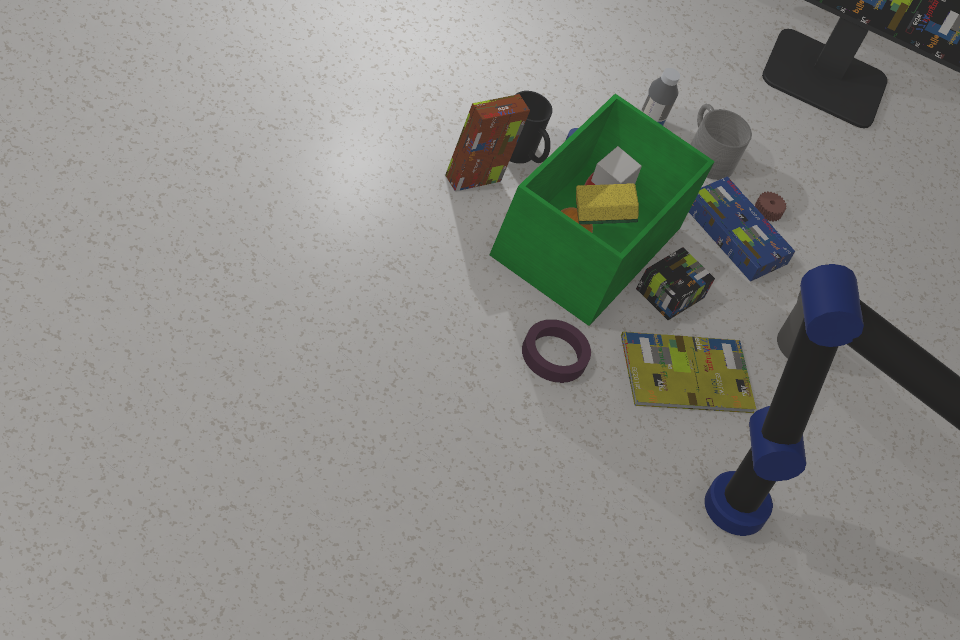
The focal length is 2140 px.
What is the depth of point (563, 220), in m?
3.311
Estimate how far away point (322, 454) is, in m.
3.121
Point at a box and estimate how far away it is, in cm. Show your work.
Pixel: (675, 283)
Edges: (653, 305), (697, 261)
Apparent size = sqrt((697 - 653)**2 + (305 - 261)**2) = 62 px
Physical size ~ 10.5 cm
Depth = focal length * physical size / apparent size = 2140 * 10.5 / 62 = 362.4 cm
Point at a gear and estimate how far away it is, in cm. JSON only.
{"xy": [771, 206], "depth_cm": 366.6}
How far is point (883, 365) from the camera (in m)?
2.891
